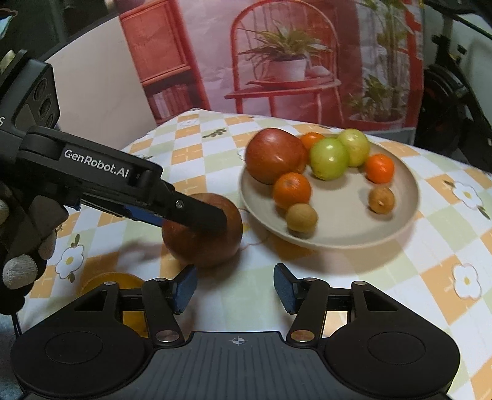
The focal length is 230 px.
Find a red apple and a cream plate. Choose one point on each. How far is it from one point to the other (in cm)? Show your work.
Red apple: pixel (274, 153), depth ≈ 22.1 cm
Cream plate: pixel (347, 224), depth ≈ 19.6 cm
Gap across the image ≈ 9.6 cm
Depth gap = 22.1 - 19.6 = 2.5 cm
Distance = sqrt(gap across the image^2 + depth gap^2) = sqrt(9.6^2 + 2.5^2) = 9.9 cm
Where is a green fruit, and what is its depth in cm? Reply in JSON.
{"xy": [328, 156], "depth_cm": 22.0}
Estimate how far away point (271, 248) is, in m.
0.20
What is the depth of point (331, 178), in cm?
23.1
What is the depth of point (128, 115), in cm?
99.7
